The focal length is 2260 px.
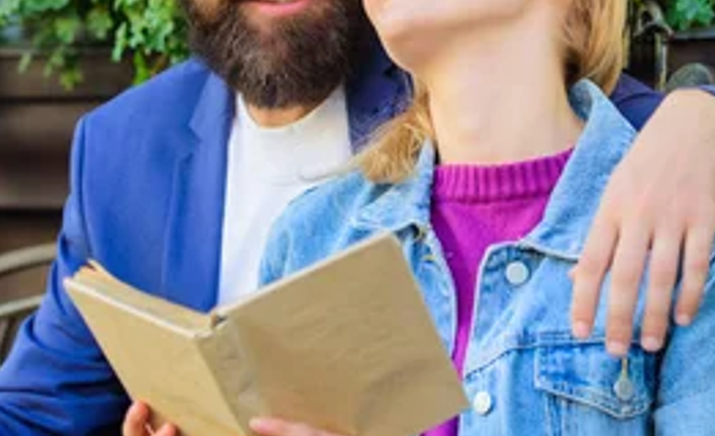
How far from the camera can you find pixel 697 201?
240 centimetres

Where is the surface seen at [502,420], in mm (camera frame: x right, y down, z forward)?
(160, 224, 2500)

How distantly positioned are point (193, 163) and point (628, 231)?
39.2 inches

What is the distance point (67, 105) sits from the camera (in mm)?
4017

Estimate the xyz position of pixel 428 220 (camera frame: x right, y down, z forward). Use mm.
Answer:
(84, 3, 2664)

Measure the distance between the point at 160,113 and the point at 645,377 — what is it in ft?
3.39

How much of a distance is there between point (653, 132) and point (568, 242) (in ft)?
0.56

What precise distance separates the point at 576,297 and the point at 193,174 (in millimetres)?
953

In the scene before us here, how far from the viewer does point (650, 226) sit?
7.79 ft

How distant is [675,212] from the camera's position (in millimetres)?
2380

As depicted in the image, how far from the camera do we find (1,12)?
3958 millimetres

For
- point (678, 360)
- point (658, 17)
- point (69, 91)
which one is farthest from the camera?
point (69, 91)

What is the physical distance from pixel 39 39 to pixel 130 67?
0.62 feet

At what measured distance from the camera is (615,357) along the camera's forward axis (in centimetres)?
249

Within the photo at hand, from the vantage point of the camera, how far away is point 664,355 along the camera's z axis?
8.18 ft

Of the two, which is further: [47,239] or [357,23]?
[47,239]

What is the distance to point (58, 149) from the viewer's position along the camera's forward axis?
406 cm

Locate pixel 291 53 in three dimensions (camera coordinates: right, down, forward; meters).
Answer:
(-0.09, -0.23, 3.12)

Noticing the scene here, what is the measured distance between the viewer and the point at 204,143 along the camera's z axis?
3.22 meters

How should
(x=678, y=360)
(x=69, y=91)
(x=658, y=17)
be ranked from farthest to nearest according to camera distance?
(x=69, y=91)
(x=658, y=17)
(x=678, y=360)

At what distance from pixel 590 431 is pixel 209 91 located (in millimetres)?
1011

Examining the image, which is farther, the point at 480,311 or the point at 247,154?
the point at 247,154
